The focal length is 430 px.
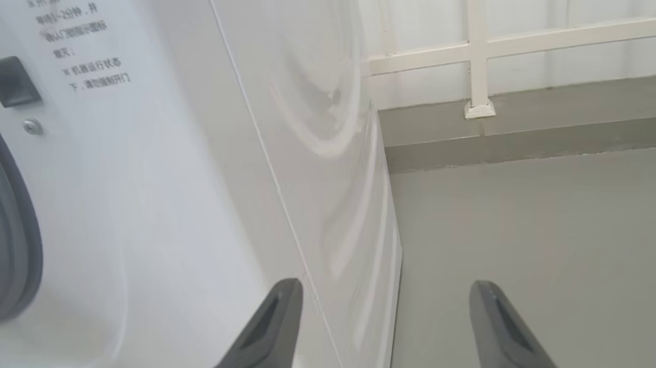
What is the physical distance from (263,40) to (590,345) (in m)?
0.50

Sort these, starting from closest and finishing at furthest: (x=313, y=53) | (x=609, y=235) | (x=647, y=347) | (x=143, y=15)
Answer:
(x=143, y=15) → (x=313, y=53) → (x=647, y=347) → (x=609, y=235)

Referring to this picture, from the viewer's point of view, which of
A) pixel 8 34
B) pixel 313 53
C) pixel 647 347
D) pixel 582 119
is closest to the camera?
pixel 8 34

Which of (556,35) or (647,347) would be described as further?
(556,35)

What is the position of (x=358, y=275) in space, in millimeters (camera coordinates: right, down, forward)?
(30, 90, 406)

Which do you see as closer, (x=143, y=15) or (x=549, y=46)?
(x=143, y=15)

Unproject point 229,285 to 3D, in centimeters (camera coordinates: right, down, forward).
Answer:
(-5.3, 5.6, 23.1)

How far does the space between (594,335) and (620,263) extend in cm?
15.2

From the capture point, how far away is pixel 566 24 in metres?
0.84

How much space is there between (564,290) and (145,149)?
0.57 m

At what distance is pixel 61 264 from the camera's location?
278mm

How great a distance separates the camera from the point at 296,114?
292mm

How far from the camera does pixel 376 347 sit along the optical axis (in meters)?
0.45

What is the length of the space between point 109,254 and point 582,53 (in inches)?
40.14

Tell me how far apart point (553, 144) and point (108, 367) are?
845 millimetres

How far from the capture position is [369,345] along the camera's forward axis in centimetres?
41.9

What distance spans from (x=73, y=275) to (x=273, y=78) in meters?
0.18

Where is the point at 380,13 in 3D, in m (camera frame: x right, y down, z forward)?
(0.110, -0.357, 0.904)

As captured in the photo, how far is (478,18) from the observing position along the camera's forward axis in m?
0.84

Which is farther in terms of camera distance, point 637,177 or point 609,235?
point 637,177

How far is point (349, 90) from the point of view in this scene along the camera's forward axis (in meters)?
0.44

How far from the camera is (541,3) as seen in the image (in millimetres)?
839

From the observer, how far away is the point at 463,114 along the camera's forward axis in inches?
37.25
